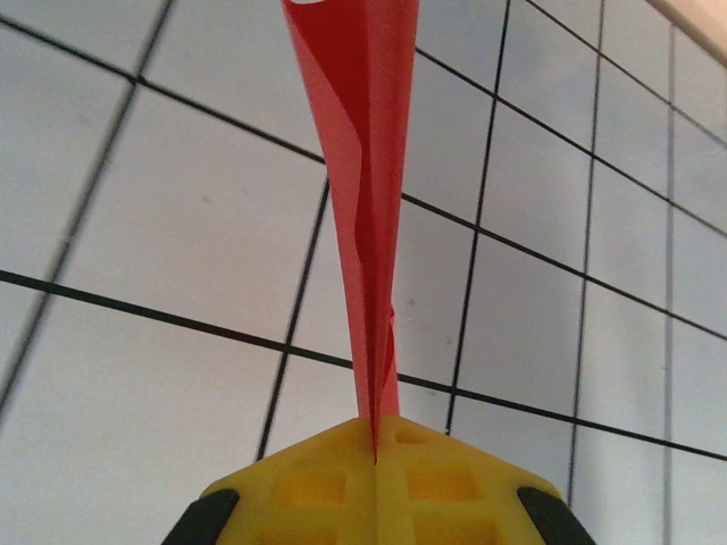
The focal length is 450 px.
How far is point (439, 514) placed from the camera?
5.7 centimetres

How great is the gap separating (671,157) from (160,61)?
1.368ft

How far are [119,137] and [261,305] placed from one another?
97 mm

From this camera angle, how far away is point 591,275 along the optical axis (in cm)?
32.1

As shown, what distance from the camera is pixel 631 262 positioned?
345mm

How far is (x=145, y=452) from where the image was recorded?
18.0 cm

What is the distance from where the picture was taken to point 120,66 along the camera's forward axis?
200mm

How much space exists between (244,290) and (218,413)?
0.056m

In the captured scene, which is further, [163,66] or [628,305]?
[628,305]

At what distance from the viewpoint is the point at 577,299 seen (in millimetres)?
311

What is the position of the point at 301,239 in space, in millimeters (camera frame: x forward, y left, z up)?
(226, 31, 19)

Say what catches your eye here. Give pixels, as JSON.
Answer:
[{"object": "slim red paper plane", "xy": [364, 192]}]

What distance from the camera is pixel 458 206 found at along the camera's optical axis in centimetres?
27.6

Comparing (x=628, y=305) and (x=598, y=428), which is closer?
(x=598, y=428)

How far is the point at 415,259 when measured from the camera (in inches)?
10.03

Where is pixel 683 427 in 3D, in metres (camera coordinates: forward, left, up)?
(0.341, -0.246, -0.115)

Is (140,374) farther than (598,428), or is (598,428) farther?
(598,428)

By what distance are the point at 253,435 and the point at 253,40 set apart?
197 millimetres
